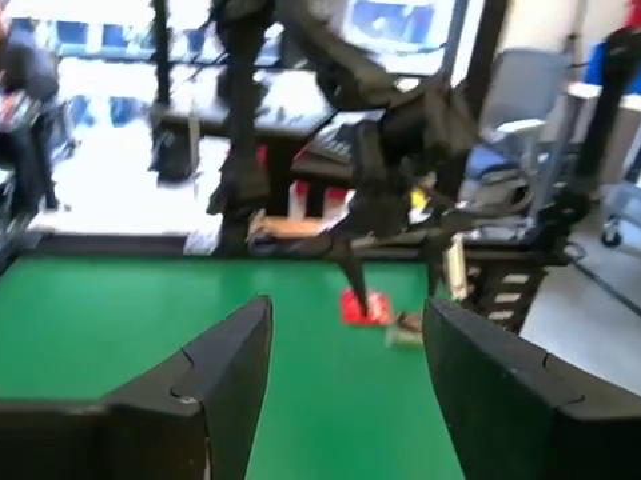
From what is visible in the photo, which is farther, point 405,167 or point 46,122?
point 46,122

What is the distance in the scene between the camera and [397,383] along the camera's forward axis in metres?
0.533

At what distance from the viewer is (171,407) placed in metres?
0.056

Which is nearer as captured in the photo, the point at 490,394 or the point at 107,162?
the point at 490,394

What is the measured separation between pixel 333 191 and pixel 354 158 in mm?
640

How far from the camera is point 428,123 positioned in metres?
0.405

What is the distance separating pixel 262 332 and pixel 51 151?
2.377m

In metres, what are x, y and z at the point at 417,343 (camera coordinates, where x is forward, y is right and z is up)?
(0.603, 0.132, -0.143)

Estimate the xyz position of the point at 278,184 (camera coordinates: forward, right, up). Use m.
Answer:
(1.098, -0.109, 0.141)

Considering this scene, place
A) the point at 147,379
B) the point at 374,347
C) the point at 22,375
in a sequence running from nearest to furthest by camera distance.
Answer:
the point at 147,379 → the point at 22,375 → the point at 374,347

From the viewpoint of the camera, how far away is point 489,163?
99.94 inches

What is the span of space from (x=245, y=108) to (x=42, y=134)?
1700 millimetres

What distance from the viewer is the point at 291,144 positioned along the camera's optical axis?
105.1 cm

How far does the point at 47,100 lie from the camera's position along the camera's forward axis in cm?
189.7

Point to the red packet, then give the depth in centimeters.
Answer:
(366, 307), 51.5 centimeters

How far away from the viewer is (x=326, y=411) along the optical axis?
0.482 metres

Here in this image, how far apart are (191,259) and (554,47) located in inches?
130.81

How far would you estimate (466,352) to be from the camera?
82mm
